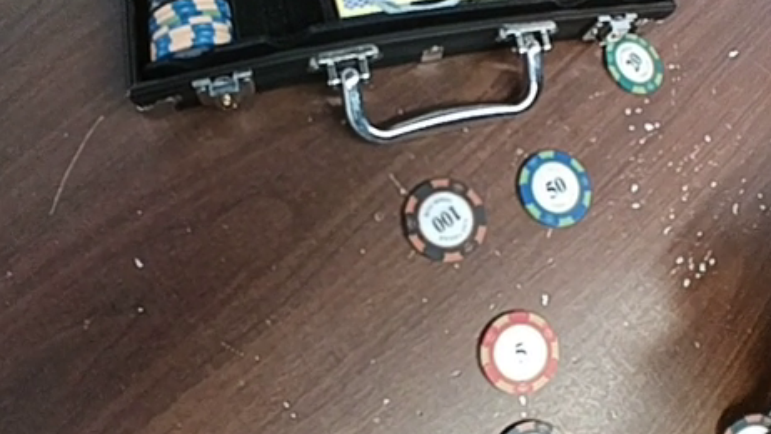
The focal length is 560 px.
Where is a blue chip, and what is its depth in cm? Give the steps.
Position in the image: (553, 177)
Edge pixels: (554, 151), (554, 227)
Size in pixels = 227 − 151 = 76 px
Physical size ≈ 4.0 cm
Depth = focal length × physical size / size in pixels = 560 × 4.0 / 76 = 29.5 cm
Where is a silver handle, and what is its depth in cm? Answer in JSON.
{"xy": [531, 50], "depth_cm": 27.6}
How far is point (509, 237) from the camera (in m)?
0.275
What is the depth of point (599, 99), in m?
0.305
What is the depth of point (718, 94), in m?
0.325
